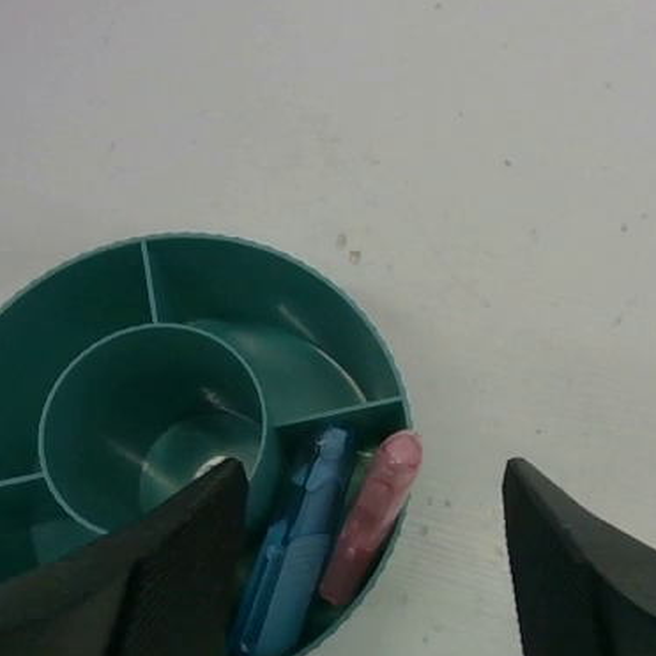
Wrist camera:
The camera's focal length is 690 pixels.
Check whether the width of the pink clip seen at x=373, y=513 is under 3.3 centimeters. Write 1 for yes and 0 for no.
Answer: 1
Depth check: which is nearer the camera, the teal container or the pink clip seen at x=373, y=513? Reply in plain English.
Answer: Closer: the pink clip
